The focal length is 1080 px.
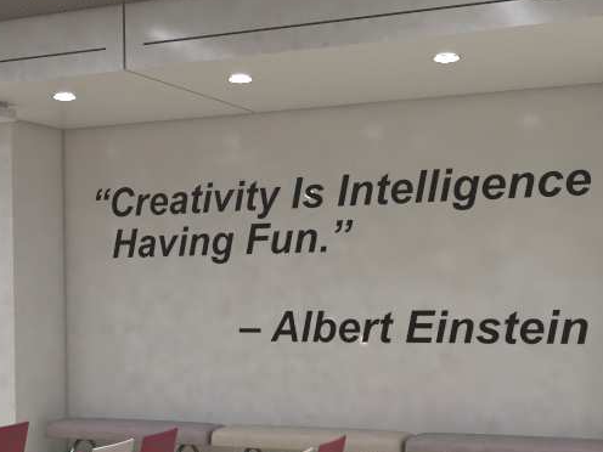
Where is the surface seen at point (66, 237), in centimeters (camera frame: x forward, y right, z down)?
(1119, -245, 12)

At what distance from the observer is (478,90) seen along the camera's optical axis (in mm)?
9392

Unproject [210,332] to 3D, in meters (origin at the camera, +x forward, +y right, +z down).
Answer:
(10.50, -0.89, 1.04)

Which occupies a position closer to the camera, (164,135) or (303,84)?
(303,84)

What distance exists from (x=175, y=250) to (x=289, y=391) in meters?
1.83

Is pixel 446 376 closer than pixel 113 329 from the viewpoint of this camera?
Yes

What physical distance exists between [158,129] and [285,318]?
2.33m

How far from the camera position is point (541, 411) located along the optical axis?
9.23m

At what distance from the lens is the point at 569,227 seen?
30.2 ft

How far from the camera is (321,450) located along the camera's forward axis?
6449mm

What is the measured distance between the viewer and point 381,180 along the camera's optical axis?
32.4 feet

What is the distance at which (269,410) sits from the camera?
33.5 feet

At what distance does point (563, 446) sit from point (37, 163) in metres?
5.77

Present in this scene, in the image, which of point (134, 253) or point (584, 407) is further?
point (134, 253)

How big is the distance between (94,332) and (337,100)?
3.54 metres

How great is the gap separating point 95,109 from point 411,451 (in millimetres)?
4230

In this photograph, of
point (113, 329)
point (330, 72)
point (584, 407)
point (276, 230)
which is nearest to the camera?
point (330, 72)

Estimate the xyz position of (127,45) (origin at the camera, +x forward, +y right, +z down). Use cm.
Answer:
(820, -132, -136)

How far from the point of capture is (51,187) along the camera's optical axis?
11.0 meters

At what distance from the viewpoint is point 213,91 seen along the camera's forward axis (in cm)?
920

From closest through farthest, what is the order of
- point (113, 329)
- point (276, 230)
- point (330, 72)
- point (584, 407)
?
point (330, 72) < point (584, 407) < point (276, 230) < point (113, 329)

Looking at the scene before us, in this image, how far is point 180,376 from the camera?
10.6 meters

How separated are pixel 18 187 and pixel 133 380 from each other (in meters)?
2.23
